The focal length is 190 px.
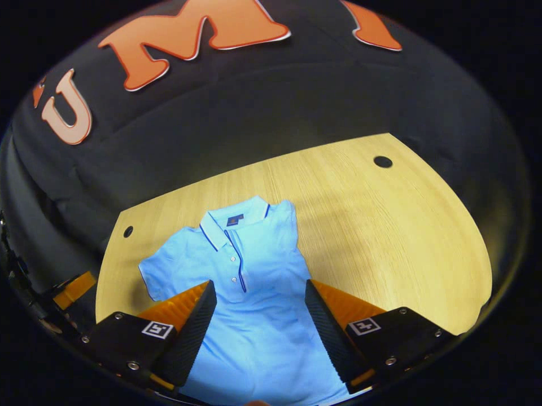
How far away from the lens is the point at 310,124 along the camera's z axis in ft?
1.421

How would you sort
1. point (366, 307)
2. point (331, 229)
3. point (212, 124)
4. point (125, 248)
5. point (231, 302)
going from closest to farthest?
point (366, 307), point (231, 302), point (331, 229), point (212, 124), point (125, 248)

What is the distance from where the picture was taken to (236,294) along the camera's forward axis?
28.1cm

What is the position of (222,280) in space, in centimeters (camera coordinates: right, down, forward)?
(-9.2, 17.1, 31.2)

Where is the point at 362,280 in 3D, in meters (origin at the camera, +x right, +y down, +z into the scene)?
(0.147, 0.136, 0.235)

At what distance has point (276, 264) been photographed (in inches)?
11.48

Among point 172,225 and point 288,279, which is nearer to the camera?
point 288,279

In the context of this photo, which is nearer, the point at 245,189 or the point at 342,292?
the point at 342,292

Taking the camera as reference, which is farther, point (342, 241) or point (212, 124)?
point (212, 124)

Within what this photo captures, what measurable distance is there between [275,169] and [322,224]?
241 millimetres

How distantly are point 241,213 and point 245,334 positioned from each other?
294 mm

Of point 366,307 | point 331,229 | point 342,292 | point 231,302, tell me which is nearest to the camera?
point 366,307

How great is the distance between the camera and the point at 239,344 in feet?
0.620

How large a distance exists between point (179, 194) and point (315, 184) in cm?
42.3

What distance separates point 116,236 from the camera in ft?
1.590

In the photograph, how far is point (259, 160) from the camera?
537 mm

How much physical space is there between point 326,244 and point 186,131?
0.422 metres

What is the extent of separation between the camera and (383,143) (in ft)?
1.521

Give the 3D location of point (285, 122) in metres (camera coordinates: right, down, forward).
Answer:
(0.041, -0.229, 0.415)

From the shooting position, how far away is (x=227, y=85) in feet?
0.969

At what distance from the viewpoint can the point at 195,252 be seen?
1.207 feet

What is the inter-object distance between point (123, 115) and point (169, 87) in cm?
14.7

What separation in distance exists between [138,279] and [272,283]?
364mm
